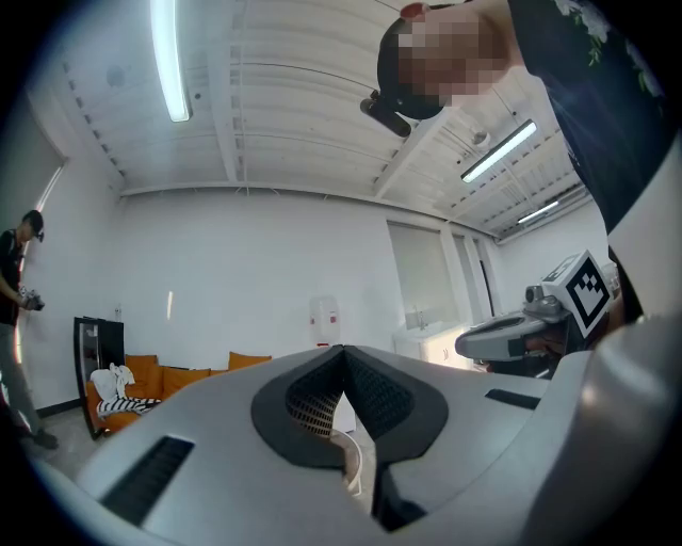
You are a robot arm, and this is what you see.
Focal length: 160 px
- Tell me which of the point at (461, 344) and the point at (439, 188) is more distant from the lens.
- The point at (439, 188)
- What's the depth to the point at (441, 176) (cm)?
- 214 centimeters
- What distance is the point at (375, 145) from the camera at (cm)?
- 166 centimeters
